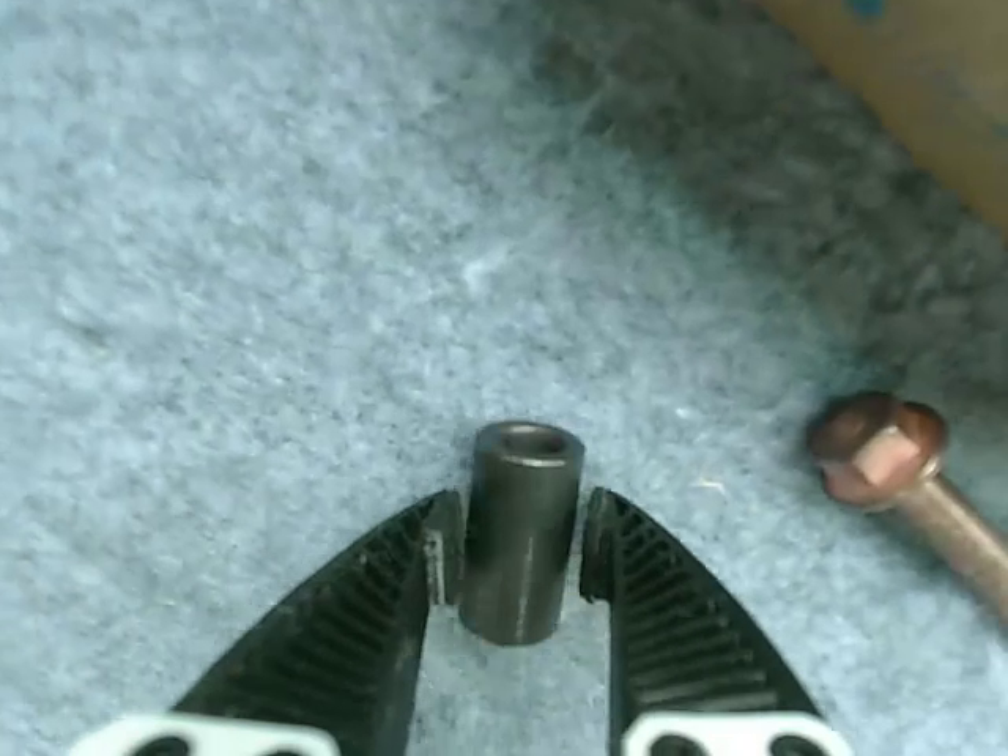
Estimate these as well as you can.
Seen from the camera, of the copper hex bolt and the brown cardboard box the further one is the copper hex bolt.
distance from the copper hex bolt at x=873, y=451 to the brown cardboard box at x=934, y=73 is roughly five centimetres
